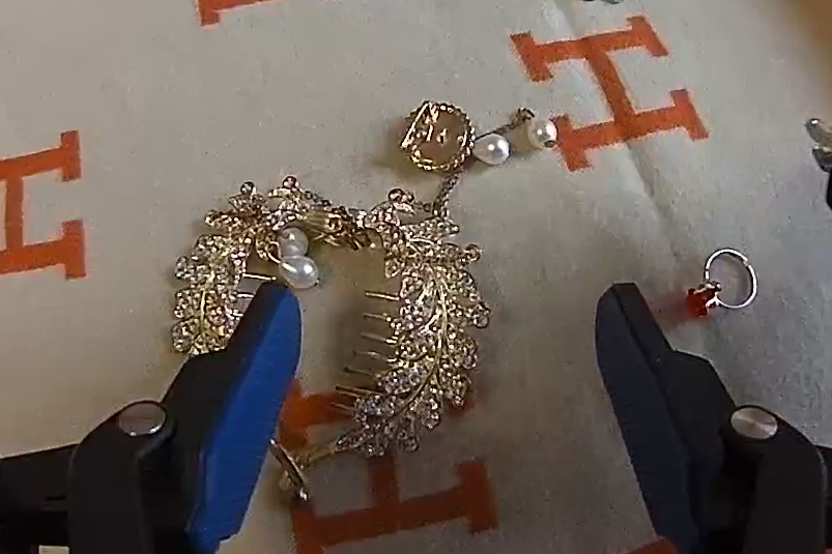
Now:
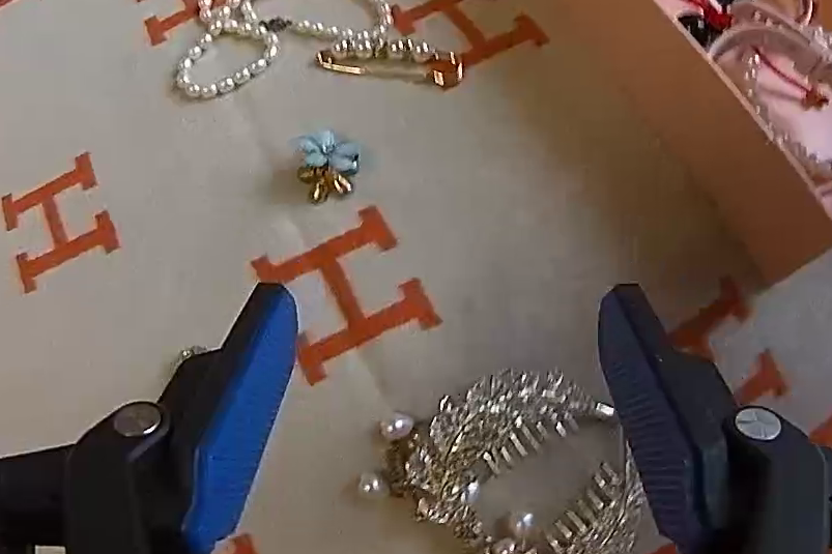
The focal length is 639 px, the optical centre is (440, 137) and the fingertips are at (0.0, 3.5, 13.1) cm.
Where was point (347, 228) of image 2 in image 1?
[617, 28]
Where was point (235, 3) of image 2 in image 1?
out of view
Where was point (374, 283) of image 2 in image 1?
[644, 84]
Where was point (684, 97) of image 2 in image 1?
out of view
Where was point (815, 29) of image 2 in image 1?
out of view
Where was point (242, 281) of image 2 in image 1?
[501, 51]
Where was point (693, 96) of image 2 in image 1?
out of view
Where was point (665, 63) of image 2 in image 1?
out of view
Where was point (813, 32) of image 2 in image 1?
out of view
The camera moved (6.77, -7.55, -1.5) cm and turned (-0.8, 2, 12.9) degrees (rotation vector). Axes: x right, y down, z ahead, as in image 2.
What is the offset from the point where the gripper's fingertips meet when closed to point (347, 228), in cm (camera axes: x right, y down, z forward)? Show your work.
Match in image 1: (617, 28)
Lens distortion: small
Without the rotation = (617, 28) rotated by (0.8, -2, -12.9) degrees = (564, -14)
Parallax in y = -14 - 228 = -242 px
Pixels from centre = -14 - 137 = -151 px
Depth = (focal length × move down - pixels from centre × move ahead) / parallax = (639 × (-7.55) - (-151) × (-1.5)) / (-242) = (-4824.45 - 226.5) / (-242) = -5050.95 / (-242) = 20.9 cm
Right of the camera = (x - centre x) × depth / focal length = (347 - 440) × 20.9 / 639 = -3.0 cm
Down from the camera = (y - centre y) × depth / focal length = (228 - 137) × 20.9 / 639 = 3.0 cm
From the fingertips = (right, down, depth) - fingertips = (-3.0, 3.0, 20.9) - (0.0, 3.5, 13.1) = (-3.0, -0.5, 7.8) cm
Would the fingertips close on that exact spot? no
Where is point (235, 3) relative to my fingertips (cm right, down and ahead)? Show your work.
Match in image 1: out of view, so can't triangulate
Depth by eye ≈ 23.9 cm
Right of the camera ≈ -8.1 cm
Down from the camera ≈ -5.3 cm
From the fingertips = (right, down, depth) - fingertips = (-8.1, -5.3, 23.9) - (0.0, 3.5, 13.1) = (-8.1, -8.8, 10.8) cm
Would the fingertips close on that exact spot? no
